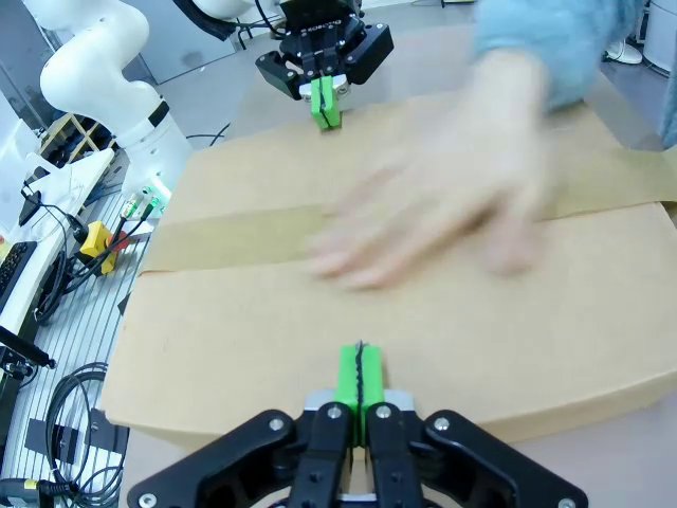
**From the camera, how far is the spot at pixel <607, 186>?**
167 mm.

**For my depth test, please say which of the spot at pixel <365, 205> and the spot at pixel <417, 119> is the farther object.**
The spot at pixel <417, 119>.

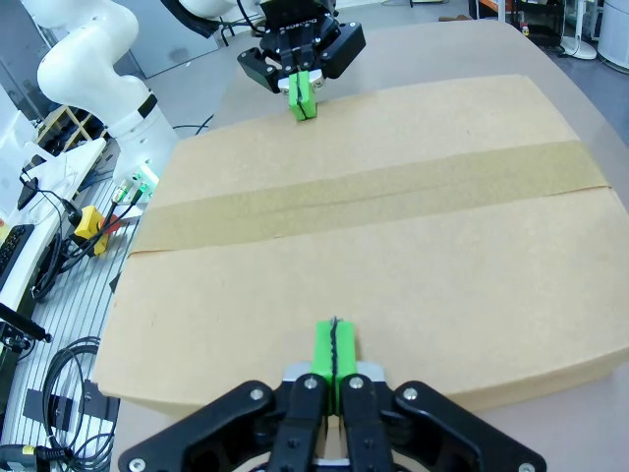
**From the camera, how far is the spot at pixel <307, 378>?**
108 mm.

**For my depth test, please say which of the spot at pixel <47, 259> and the spot at pixel <520, 440> is the farther object.**
The spot at pixel <47, 259>.

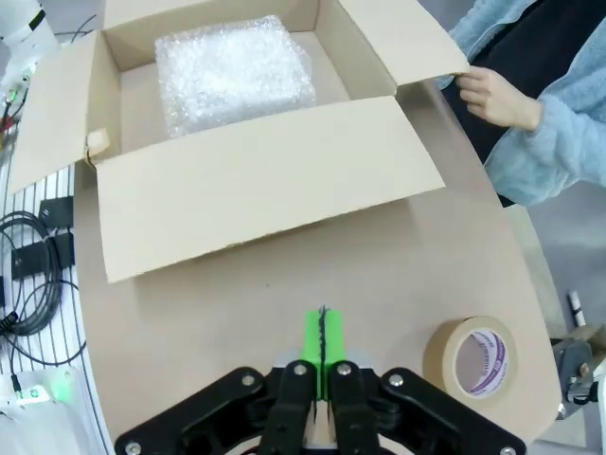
**From the camera, how far is the spot at pixel <247, 110>?**
370 mm.

**For my depth test, please say which of the spot at pixel <204, 399> and the spot at pixel <116, 310> is the farther object.**
The spot at pixel <116, 310>.

